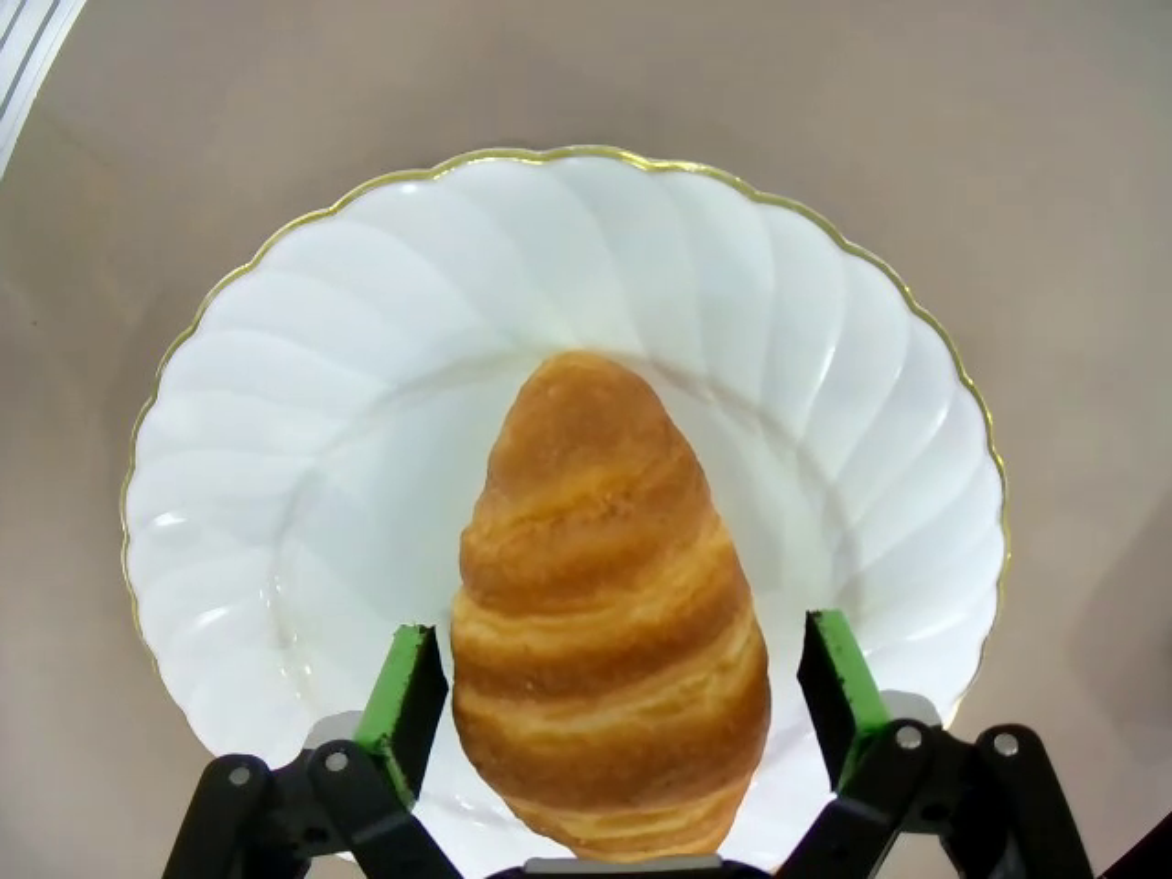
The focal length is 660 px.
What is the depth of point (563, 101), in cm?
11.9
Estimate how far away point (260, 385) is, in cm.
12.6
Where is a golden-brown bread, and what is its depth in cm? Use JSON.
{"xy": [612, 687], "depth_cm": 11.3}
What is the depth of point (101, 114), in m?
0.114
